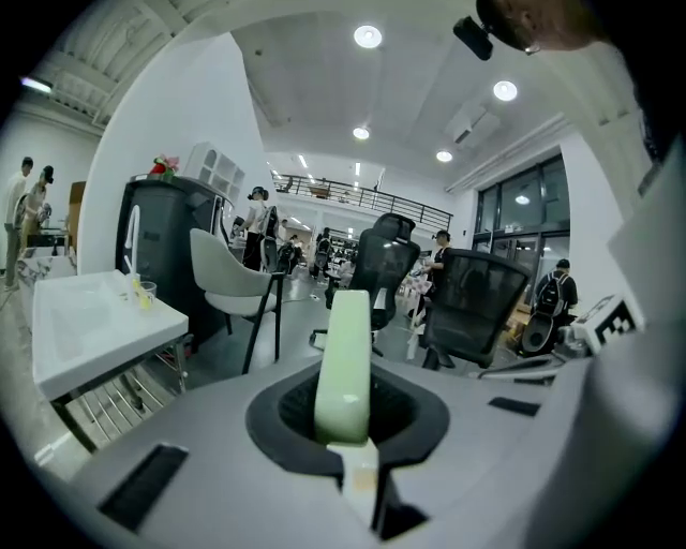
Check: the surface at (434,166) nearer than 2 m to camera? Answer yes or no. No
Check: the surface at (411,176) nearer than 9 m to camera? Answer yes or no. Yes
Check: the surface at (326,134) nearer than 3 m to camera? Answer yes or no. No
Check: the surface at (421,167) nearer than 10 m to camera? Answer yes or no. Yes
Check: the surface at (379,193) nearer than 4.2 m to camera? Answer yes or no. No
Check: the surface at (224,232) nearer than 2 m to camera? Answer yes or no. Yes
Estimate depth: the surface at (221,147). [m] 1.66
Tell me how far it is between the surface at (411,176) and the surface at (434,166). [m] 1.00
